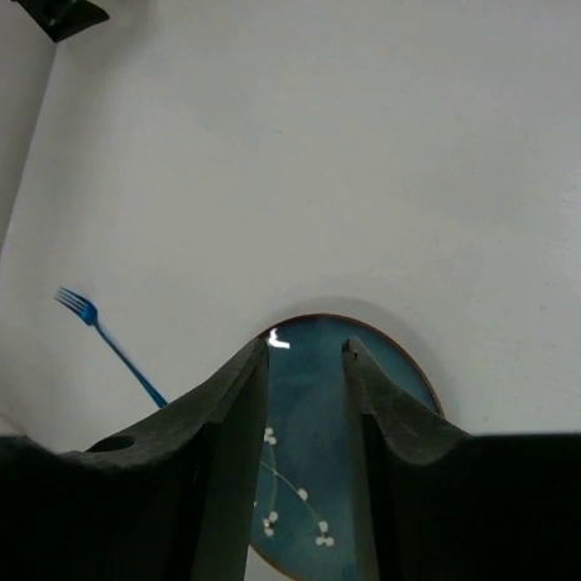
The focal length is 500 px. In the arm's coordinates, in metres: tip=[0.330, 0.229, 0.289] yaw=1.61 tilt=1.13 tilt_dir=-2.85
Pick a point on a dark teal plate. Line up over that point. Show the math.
Dark teal plate: at (301, 518)
Spot straight below the gripper: (480, 363)
Offset right in the picture ≈ -0.152 m
Offset up in the picture ≈ -0.124 m
Picture right, in the arm's axes = (cos(yaw), sin(yaw)) = (cos(1.61), sin(1.61)) = (-0.039, 0.999)
Picture up, in the arm's axes = (-sin(yaw), cos(yaw)) = (-0.999, -0.039)
Move = offset right * picture right + offset up * picture up = -0.152 * (-0.039, 0.999) + (-0.124) * (-0.999, -0.039) = (0.130, -0.147) m
Target = tip + move = (0.330, 0.229) + (0.130, -0.147) = (0.460, 0.082) m
Length of the move = sqrt(0.130^2 + (-0.147)^2) = 0.196 m
Lined up to begin with (within 0.02 m)? 0.196 >= 0.02, so no
